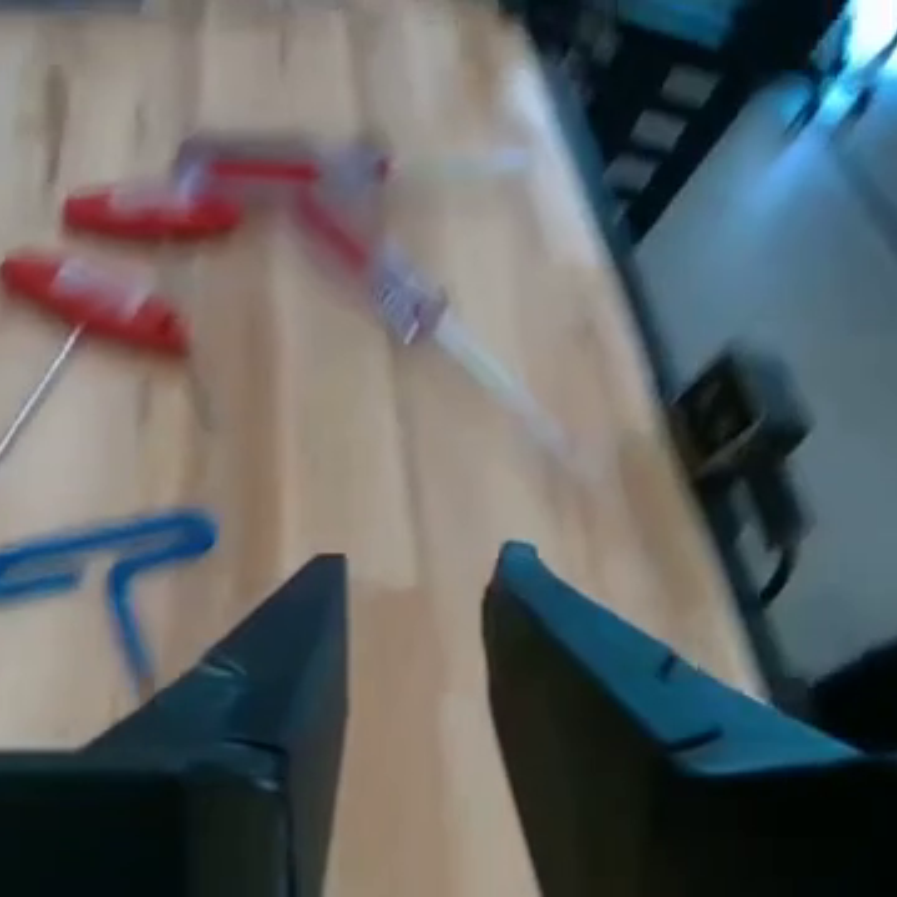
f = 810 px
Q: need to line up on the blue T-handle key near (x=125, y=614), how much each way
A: Relative to where the gripper currently aims, the blue T-handle key near (x=125, y=614) lies 8.0 cm to the left and 7.9 cm down.
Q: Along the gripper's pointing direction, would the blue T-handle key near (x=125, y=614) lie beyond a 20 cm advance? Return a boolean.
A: false
